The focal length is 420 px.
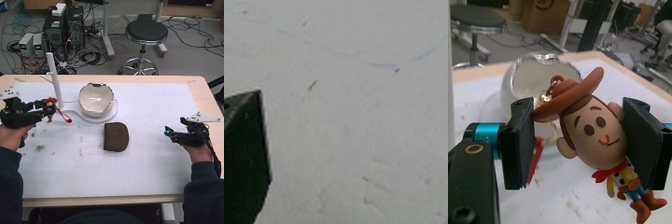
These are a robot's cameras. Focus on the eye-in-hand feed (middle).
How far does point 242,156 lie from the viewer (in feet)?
0.321

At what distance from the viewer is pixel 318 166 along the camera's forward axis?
181 millimetres

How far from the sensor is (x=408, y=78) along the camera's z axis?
0.703ft

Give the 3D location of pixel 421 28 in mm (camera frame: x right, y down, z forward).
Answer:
(50, -48, 242)

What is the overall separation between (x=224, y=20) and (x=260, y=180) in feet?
0.547

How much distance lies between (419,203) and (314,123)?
0.204 ft

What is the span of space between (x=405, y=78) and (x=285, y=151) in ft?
0.236

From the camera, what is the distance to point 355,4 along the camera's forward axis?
0.260 metres

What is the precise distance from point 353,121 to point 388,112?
1.7cm

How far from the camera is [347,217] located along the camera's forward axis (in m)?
0.164

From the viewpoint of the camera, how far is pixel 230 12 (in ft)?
0.854

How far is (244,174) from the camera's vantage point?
0.322ft

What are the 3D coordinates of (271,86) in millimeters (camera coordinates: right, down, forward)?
(-31, -12, 216)

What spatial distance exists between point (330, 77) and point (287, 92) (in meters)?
0.023

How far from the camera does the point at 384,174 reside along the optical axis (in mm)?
176

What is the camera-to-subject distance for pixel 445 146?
0.603ft

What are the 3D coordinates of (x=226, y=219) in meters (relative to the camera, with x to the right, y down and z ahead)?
(-0.022, 0.022, 0.089)
